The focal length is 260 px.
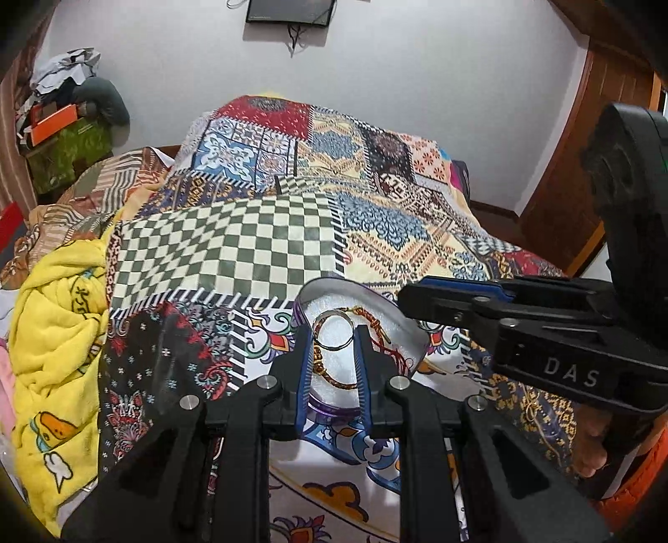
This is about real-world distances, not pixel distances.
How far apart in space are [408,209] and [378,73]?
1058 mm

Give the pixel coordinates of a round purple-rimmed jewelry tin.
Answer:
[407, 324]

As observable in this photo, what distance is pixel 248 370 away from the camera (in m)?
0.158

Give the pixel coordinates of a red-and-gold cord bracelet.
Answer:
(378, 330)

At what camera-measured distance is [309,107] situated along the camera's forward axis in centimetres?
61.8

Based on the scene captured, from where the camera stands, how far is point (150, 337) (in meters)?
0.158

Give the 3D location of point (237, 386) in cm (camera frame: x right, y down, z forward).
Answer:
(-6.4, 7.6, 14.7)

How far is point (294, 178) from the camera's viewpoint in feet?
1.395

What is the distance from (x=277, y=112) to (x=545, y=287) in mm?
658

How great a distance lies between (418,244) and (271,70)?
128.1 cm

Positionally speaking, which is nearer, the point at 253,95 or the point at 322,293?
the point at 322,293

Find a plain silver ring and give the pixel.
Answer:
(322, 345)

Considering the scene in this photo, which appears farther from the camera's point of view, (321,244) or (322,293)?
(321,244)

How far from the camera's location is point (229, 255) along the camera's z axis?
0.203 meters

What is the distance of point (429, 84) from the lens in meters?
1.102

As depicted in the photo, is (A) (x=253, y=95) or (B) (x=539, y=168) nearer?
(A) (x=253, y=95)

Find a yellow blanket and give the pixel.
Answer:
(54, 334)

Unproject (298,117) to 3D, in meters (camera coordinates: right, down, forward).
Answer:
(-0.097, -0.399, 0.586)

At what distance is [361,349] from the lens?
0.329 ft

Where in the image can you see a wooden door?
(585, 167)

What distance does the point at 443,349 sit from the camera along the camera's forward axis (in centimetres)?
21.1

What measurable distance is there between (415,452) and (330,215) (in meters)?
0.232
